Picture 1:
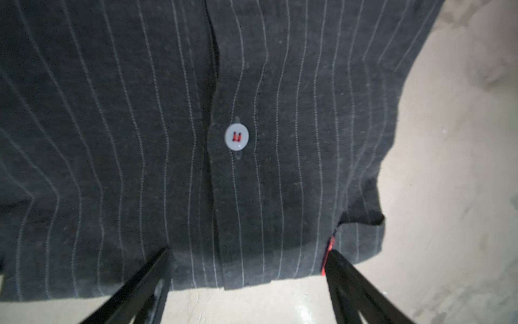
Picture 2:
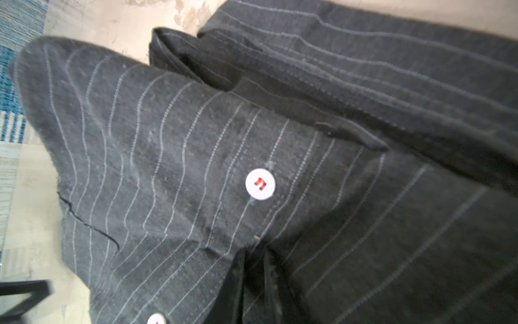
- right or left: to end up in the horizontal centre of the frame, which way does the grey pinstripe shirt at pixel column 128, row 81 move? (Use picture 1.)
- Right.
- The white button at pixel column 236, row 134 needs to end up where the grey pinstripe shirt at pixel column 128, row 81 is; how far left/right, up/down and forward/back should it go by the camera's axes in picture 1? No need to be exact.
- Left by 0.05 metres / up by 0.02 metres / back by 0.02 metres.
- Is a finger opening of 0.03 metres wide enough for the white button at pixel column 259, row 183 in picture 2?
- Yes.
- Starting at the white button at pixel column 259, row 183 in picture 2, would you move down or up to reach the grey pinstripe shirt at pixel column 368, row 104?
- Up.
